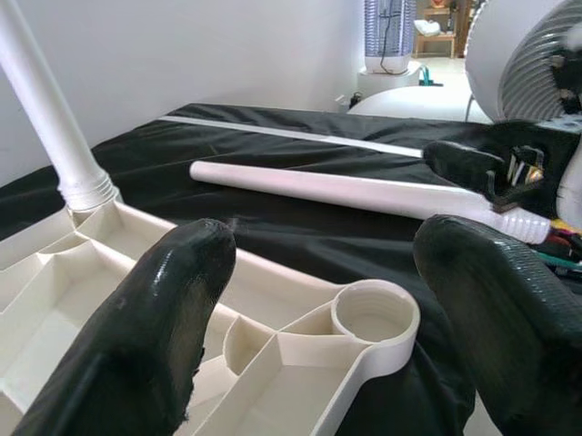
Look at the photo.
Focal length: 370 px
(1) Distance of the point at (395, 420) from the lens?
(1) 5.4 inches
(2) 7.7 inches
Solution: (2)
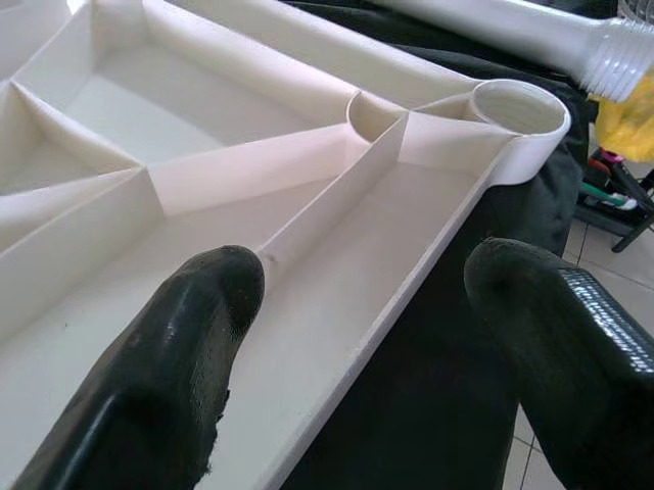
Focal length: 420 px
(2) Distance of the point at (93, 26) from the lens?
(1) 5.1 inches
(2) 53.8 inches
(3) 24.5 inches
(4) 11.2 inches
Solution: (4)
